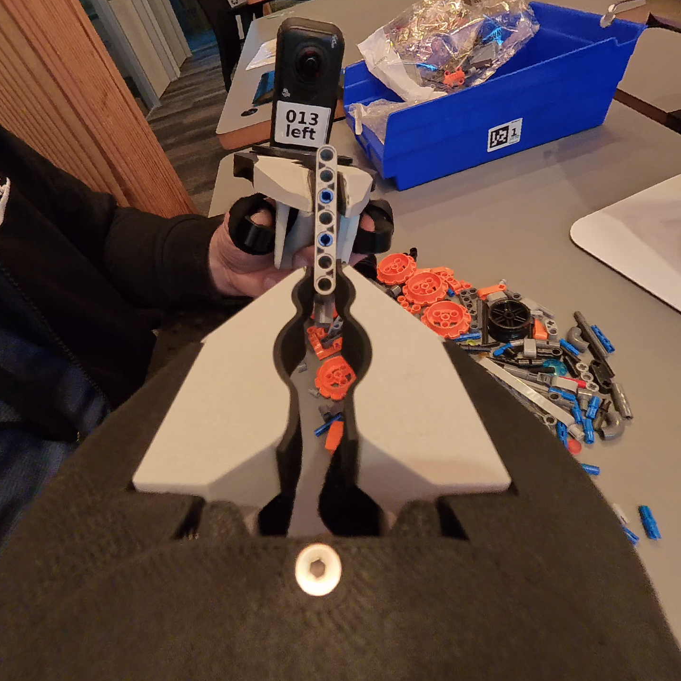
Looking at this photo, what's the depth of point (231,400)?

0.08 m

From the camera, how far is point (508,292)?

0.34 m

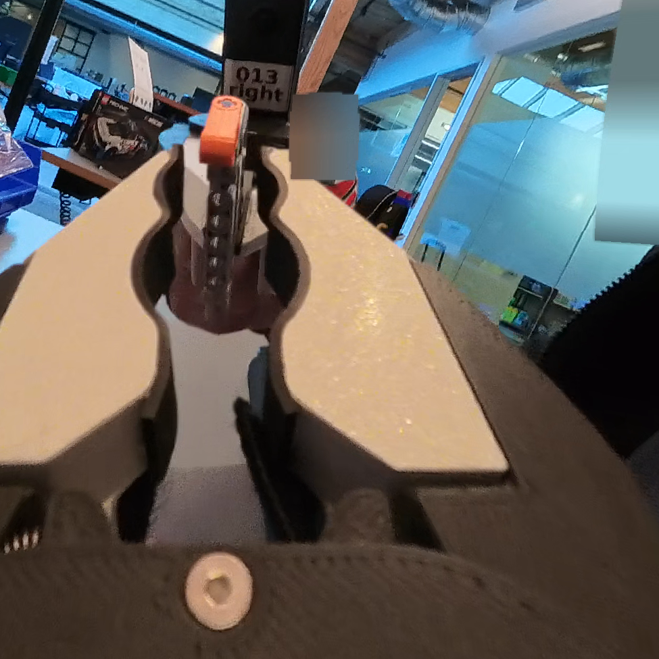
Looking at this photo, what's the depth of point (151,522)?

0.32 m

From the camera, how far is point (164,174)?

0.11 m

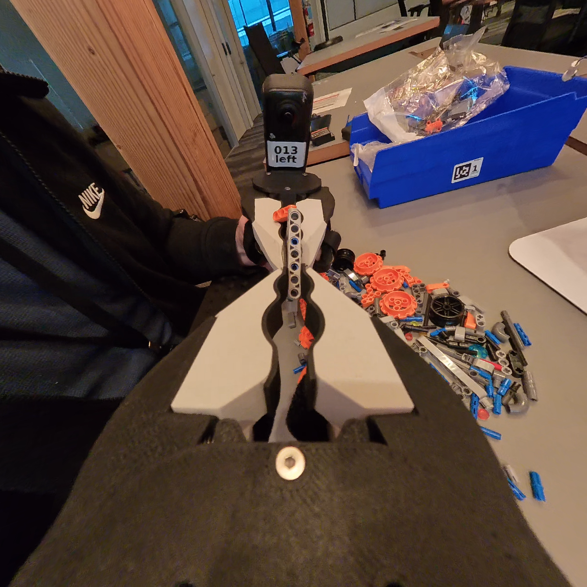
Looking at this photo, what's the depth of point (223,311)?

0.10 m

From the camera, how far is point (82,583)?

0.04 m

